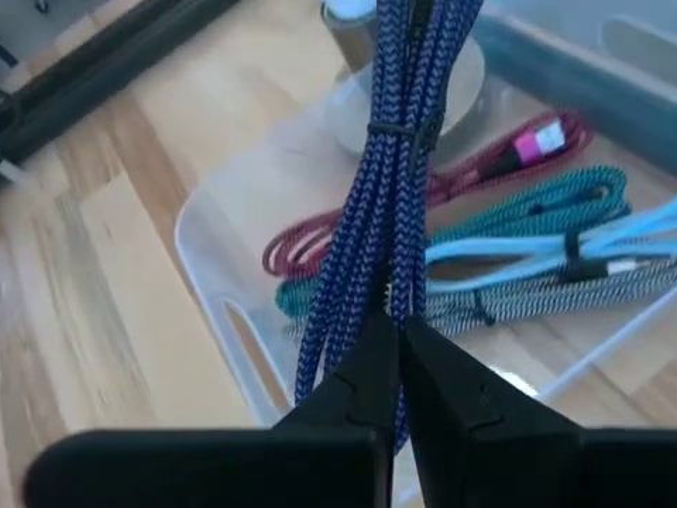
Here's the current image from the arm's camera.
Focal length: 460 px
Operator: Can you tell how far the spot at (248, 260) is from the camera?
Robot: 25.5cm
Operator: What is the depth value of the spot at (624, 376)?
Robot: 16.3cm
Operator: Check whether the distance from the camera to the spot at (488, 55) is below 50cm.
Robot: yes
Operator: How far are the spot at (515, 203) and the spot at (248, 260) from each other?
Robot: 14.2cm
Operator: Depth reading at the spot at (515, 203)?
Robot: 18.5cm
